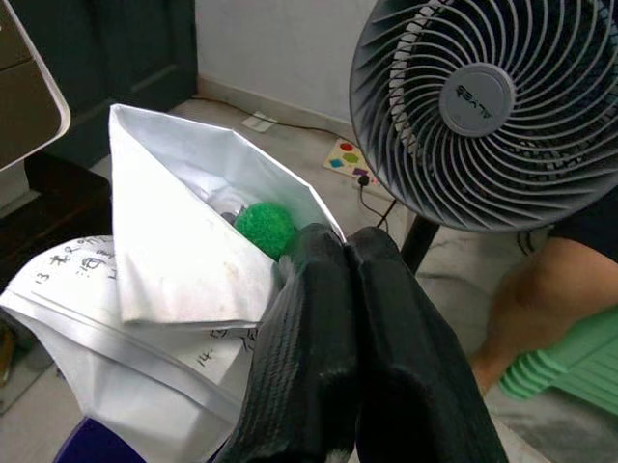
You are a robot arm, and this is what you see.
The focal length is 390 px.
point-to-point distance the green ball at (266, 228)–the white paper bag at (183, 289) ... 35 mm
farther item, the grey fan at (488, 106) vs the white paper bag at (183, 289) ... the grey fan
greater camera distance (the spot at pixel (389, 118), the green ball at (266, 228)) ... the spot at pixel (389, 118)
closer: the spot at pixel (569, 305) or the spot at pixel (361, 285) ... the spot at pixel (361, 285)
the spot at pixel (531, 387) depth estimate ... 833 mm
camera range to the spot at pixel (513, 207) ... 358 mm
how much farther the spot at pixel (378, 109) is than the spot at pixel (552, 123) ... 91 mm
